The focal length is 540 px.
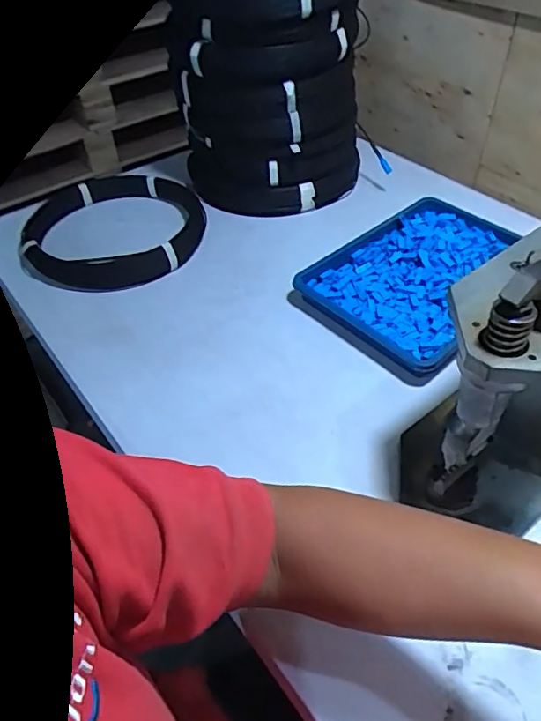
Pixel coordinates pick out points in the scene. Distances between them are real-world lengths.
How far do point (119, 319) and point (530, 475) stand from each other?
0.548 metres

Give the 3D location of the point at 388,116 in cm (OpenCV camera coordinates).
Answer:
(23.9, -49.5, 110.0)

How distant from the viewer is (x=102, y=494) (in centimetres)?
29.9

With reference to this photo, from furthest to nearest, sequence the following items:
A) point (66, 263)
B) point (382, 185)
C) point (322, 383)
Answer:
point (382, 185) → point (66, 263) → point (322, 383)

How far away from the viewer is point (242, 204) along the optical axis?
90.4cm

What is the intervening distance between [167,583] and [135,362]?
44.2cm

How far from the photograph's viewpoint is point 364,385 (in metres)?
0.653

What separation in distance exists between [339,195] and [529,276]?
1.969ft

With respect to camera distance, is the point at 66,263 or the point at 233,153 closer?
the point at 66,263

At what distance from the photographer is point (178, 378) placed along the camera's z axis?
68.4 cm

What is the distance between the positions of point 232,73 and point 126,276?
33.4cm

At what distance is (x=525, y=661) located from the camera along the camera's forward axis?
45.2 centimetres

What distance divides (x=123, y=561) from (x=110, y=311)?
53.0cm

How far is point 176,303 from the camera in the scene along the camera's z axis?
776 millimetres

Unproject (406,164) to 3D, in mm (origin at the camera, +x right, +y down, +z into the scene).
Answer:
(258, -372, 1027)

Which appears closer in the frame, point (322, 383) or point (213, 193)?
point (322, 383)

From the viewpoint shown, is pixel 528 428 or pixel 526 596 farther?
pixel 528 428

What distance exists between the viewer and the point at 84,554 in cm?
27.7

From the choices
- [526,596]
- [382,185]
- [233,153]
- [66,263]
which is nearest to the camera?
[526,596]

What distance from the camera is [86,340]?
72.6 cm

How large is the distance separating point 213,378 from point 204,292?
0.167m

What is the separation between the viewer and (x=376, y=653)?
0.448m

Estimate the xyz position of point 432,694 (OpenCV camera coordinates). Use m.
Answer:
(0.129, 0.266, 0.432)
